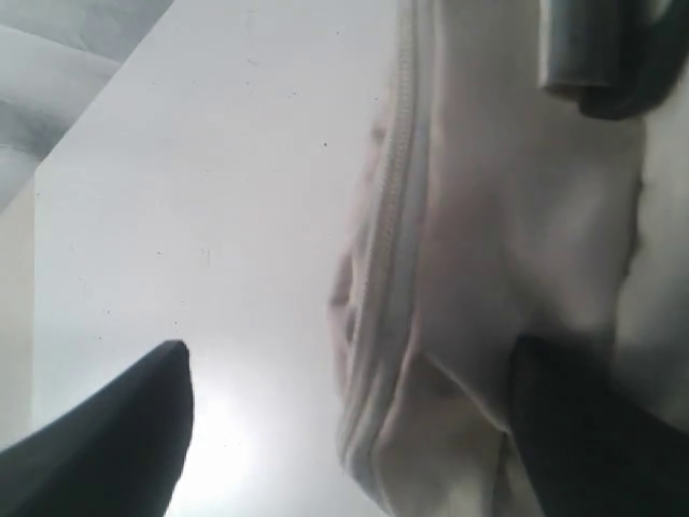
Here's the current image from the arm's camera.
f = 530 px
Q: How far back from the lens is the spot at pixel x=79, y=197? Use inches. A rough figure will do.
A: Roughly 26in
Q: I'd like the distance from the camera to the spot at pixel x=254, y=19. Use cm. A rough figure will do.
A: Roughly 46cm
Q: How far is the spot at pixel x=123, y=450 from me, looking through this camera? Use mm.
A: Roughly 87mm
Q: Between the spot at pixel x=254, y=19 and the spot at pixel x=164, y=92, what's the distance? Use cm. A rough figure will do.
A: Roughly 15cm
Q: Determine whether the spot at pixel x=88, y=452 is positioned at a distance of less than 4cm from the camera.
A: No
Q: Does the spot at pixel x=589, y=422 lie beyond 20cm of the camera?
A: No
